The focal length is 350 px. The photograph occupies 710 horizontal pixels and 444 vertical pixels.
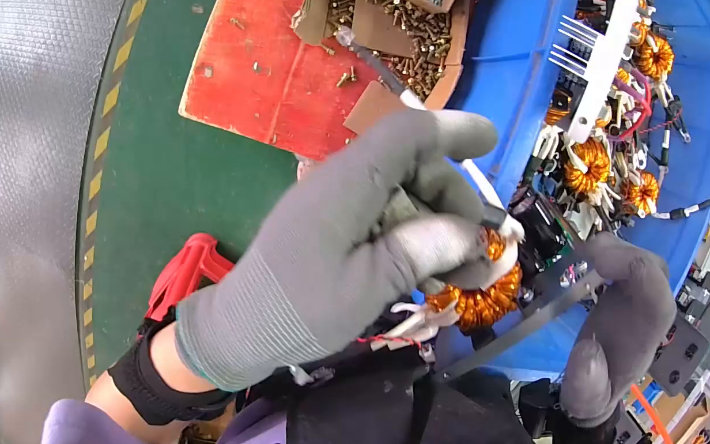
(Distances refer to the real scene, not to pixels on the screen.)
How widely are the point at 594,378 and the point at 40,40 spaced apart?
1.628 m

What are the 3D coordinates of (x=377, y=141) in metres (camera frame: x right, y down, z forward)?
(0.008, -0.030, 0.128)

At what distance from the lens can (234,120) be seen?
15.32 inches

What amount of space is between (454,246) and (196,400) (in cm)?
16.0

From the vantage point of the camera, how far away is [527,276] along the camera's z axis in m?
0.280

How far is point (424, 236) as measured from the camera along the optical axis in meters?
0.131

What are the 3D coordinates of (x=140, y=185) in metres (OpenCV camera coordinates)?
(-0.772, -0.134, 1.106)

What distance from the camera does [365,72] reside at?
388 millimetres

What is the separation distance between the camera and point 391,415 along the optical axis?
0.175 metres

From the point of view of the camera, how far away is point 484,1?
367 millimetres

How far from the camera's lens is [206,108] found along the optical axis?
377 mm

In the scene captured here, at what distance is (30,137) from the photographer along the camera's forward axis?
91.9 cm

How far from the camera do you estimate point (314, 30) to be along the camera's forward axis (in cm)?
35.7

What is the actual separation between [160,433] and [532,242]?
346 millimetres

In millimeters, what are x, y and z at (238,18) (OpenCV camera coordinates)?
(-129, -237, 343)
